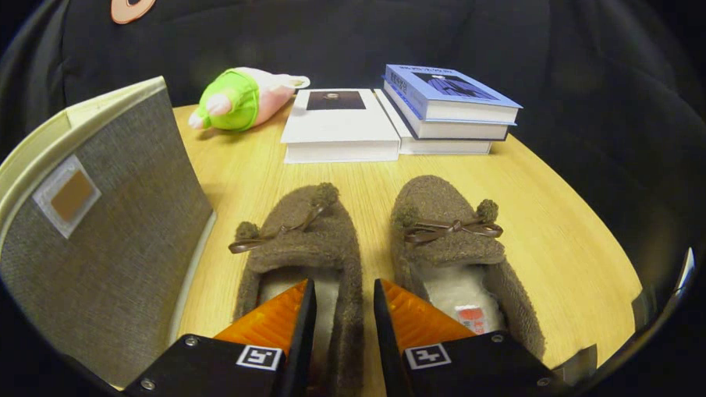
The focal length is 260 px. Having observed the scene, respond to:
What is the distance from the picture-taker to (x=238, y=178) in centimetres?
31.4

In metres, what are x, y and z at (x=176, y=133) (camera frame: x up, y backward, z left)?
(0.059, -0.170, 0.147)

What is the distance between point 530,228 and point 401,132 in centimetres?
23.3

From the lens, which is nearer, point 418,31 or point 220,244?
point 220,244

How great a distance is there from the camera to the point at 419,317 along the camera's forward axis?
0.333 ft

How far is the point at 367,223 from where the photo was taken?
0.861 feet

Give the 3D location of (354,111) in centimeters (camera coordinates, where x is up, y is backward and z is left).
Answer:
(17.1, -41.4, -0.3)

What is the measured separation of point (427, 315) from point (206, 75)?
2.593ft

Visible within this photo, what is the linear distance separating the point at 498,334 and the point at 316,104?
1.538 feet

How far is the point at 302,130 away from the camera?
0.352 m

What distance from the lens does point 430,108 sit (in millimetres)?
298

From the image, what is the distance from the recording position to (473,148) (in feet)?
1.209

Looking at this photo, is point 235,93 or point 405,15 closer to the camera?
point 235,93

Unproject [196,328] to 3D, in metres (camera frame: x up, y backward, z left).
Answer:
(-0.123, -0.150, 0.122)

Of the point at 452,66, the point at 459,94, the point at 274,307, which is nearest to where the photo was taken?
the point at 274,307

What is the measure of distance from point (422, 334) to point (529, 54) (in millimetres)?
876

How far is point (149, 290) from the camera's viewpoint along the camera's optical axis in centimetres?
12.4

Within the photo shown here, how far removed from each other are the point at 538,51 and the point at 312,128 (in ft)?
2.510

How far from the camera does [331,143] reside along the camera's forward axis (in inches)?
12.97

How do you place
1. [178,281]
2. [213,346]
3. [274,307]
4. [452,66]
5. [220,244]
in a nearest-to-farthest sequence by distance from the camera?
[213,346], [274,307], [178,281], [220,244], [452,66]

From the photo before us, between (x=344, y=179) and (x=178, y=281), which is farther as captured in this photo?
(x=344, y=179)

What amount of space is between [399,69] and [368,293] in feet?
1.490

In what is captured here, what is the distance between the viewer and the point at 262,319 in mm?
98
